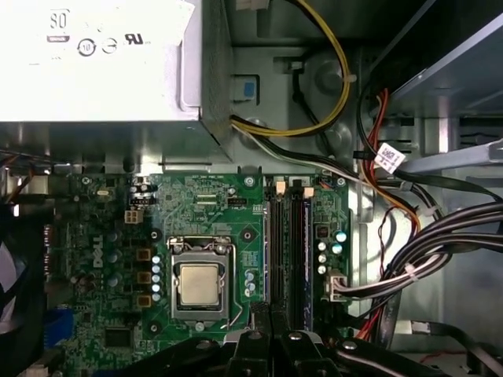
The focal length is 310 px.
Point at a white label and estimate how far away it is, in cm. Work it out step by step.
Position in the image: (388, 159)
Edge pixels: (378, 151), (398, 165)
Size in the image = √((398 - 378)² + (165 - 151)²) = 24 px
Real size ≈ 1.3 cm
Depth = focal length · real size / size in the image = 310 · 1.3 / 24 = 16.8 cm
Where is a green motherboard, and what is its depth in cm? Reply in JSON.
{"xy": [165, 257], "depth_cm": 24.8}
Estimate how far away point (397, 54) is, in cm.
20.6
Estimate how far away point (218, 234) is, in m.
0.249
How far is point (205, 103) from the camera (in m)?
0.118
